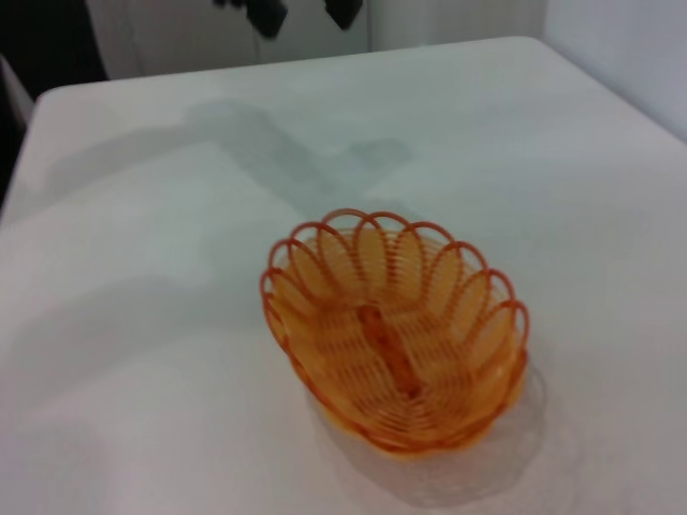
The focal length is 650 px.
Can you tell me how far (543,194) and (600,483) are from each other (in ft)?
0.901

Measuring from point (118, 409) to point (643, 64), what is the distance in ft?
1.922

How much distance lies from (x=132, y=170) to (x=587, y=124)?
437 mm

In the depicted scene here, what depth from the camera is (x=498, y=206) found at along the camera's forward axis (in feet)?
1.756

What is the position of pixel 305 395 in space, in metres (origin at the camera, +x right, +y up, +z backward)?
(-0.027, -0.080, -0.380)

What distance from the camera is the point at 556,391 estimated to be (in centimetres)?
38.2

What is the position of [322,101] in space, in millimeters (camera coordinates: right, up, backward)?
(-30, 169, -696)

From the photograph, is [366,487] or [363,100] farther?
[363,100]

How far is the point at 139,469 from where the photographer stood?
34.2 cm

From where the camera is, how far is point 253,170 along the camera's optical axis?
0.585 metres

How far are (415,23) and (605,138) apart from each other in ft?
2.825

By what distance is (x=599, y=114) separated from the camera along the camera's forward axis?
2.185ft

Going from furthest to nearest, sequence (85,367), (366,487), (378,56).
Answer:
1. (378,56)
2. (85,367)
3. (366,487)

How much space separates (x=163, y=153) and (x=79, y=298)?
0.662 feet

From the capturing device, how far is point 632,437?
35.6 cm

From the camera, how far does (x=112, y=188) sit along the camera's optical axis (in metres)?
0.560

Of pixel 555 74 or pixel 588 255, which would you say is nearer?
pixel 588 255

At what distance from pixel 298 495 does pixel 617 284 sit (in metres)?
0.267

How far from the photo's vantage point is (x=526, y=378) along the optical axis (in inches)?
15.36

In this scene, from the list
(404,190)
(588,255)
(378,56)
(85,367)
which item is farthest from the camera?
(378,56)

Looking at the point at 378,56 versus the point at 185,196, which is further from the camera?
the point at 378,56

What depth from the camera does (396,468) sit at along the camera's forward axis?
0.341 metres

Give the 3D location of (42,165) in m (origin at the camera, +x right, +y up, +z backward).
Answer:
(-0.278, 0.084, -0.591)
